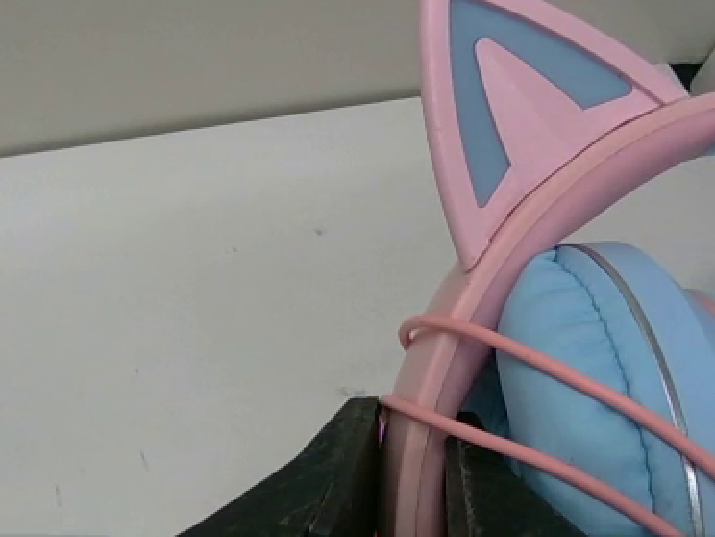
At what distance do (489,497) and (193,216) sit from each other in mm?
660

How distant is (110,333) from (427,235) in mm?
308

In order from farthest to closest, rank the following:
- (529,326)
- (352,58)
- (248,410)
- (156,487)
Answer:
(352,58) → (248,410) → (156,487) → (529,326)

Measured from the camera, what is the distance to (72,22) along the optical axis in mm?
639

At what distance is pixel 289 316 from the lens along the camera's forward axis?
68.6 cm

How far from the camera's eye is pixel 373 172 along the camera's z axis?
789 millimetres

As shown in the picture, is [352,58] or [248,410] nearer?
[248,410]

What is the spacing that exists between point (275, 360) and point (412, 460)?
55.0 cm

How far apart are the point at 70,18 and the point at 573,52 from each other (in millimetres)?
587

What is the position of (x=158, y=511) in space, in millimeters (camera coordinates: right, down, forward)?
(-151, 185, 580)

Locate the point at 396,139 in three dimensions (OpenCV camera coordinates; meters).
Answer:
(0.044, -0.135, 0.818)

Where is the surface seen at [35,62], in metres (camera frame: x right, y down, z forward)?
(-0.259, -0.165, 0.659)

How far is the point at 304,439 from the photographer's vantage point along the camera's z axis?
0.627 m

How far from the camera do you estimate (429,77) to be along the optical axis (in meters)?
0.129

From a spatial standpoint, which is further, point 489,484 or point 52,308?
point 52,308

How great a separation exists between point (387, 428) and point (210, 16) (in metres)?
0.614

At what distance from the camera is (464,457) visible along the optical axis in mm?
107

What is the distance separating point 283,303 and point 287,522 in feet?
1.998

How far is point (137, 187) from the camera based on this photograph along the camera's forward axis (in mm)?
734

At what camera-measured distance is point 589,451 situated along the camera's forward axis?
105mm

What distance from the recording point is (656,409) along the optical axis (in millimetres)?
104

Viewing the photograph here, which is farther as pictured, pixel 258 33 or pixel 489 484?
pixel 258 33

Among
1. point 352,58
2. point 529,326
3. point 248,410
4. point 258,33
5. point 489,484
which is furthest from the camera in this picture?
point 352,58
